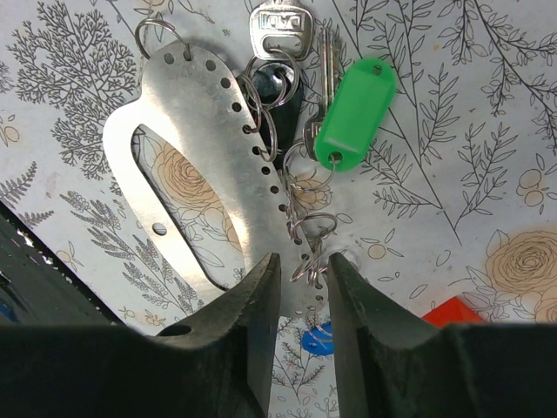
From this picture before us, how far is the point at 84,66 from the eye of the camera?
0.167 metres

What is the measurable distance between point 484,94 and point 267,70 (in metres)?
0.088

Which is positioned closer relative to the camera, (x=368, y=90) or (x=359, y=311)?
(x=359, y=311)

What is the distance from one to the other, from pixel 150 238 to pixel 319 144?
109mm

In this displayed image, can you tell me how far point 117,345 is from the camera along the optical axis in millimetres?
34

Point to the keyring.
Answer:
[195,131]

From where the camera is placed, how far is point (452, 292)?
0.195 meters

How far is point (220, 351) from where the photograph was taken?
0.173ft

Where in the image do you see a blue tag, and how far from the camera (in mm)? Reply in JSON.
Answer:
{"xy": [317, 340], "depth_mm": 227}

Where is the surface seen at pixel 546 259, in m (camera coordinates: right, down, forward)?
(0.133, 0.025, 0.176)

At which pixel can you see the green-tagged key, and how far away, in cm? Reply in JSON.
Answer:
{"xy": [355, 114], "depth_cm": 15.2}

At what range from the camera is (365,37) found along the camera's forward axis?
0.143m

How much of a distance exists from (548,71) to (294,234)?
0.126 metres

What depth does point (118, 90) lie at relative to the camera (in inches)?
6.69

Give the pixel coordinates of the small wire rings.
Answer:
[313,228]

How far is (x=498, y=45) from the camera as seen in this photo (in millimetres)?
136

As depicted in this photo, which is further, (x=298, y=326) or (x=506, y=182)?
(x=298, y=326)

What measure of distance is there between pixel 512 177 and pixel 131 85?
6.77 inches

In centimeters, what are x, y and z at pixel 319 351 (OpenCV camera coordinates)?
(2.6, 8.8, 23.0)

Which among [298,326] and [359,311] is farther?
[298,326]

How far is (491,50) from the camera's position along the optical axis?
0.450 ft
